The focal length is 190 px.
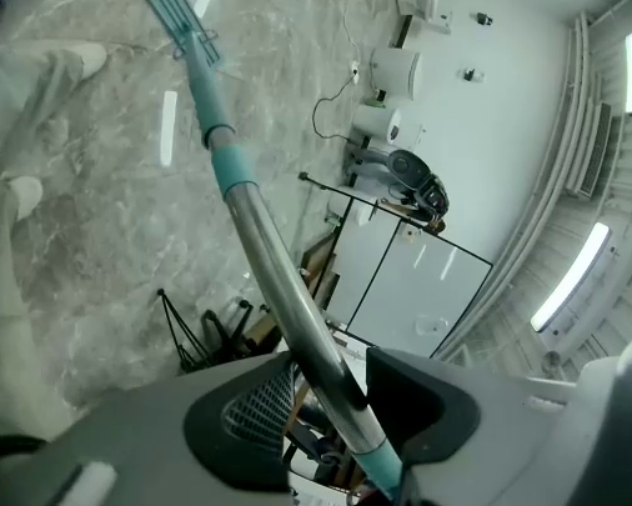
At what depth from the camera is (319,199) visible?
1925 mm

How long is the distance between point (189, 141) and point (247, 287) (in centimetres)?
108.2

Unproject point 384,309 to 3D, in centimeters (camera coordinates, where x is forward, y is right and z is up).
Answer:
(160.4, 61.9, -51.3)

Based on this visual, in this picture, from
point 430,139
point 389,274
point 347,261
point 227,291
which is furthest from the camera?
point 347,261

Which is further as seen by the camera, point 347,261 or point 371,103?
point 347,261

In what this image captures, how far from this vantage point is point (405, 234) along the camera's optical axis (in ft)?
4.474

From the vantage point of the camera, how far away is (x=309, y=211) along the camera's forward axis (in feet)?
6.046

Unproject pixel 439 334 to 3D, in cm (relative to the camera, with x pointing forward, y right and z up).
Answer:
(143.7, 112.7, -74.5)

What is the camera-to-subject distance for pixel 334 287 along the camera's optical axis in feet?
11.142

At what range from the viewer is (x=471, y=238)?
217.3 centimetres

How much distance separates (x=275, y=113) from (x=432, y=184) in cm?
157.9

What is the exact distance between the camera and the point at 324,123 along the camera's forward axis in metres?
1.316

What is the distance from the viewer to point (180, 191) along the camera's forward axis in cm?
63.4

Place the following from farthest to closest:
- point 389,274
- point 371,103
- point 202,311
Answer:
point 371,103 → point 389,274 → point 202,311

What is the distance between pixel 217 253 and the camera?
3.181ft

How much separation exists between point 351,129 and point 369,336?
7.165ft

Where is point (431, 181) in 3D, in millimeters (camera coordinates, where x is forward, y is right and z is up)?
(1634, 1140, 729)

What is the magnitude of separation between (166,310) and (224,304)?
0.525 meters

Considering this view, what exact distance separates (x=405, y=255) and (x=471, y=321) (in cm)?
194.4

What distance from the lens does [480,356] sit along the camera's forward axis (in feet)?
6.117

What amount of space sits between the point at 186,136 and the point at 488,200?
311.0 centimetres

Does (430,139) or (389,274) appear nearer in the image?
(389,274)
